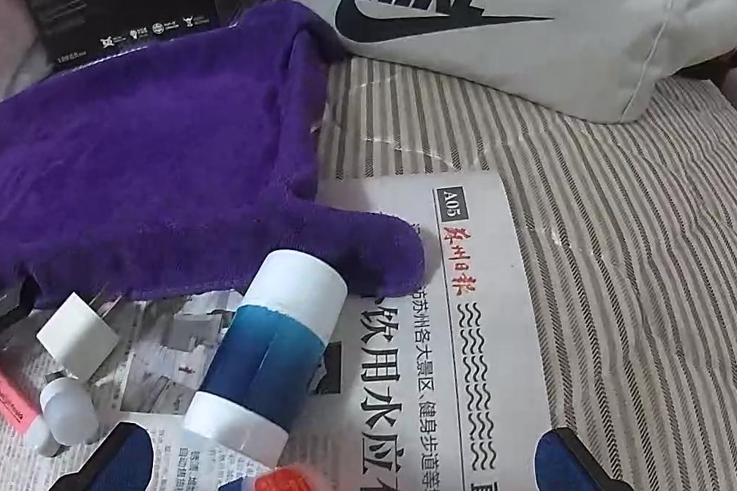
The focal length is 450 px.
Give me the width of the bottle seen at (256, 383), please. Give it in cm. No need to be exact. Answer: 3 cm.
